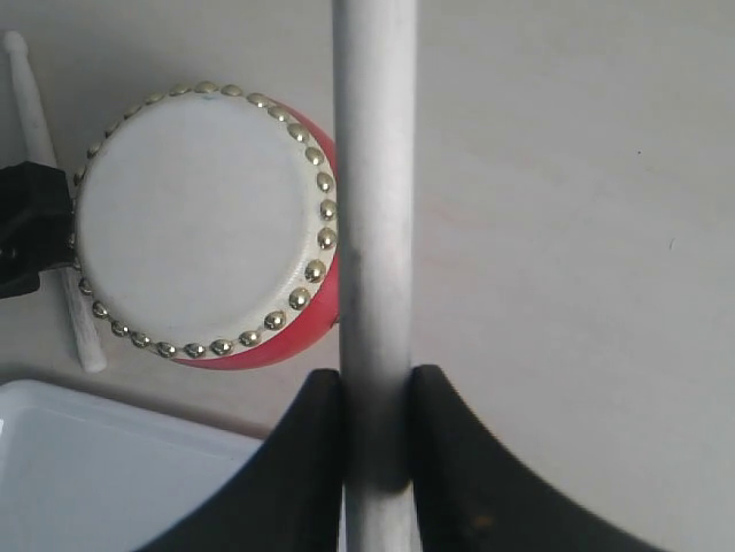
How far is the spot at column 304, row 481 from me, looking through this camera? approximately 0.077 meters
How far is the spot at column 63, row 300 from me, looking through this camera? approximately 0.357 meters
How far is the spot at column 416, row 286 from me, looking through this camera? approximately 0.331 meters
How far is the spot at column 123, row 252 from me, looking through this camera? approximately 0.242 meters
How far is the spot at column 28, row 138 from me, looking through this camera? approximately 0.374 meters
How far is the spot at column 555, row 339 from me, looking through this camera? approximately 0.317 meters
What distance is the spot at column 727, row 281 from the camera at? approximately 0.310 meters
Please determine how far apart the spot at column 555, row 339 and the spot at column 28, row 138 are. approximately 0.353 meters
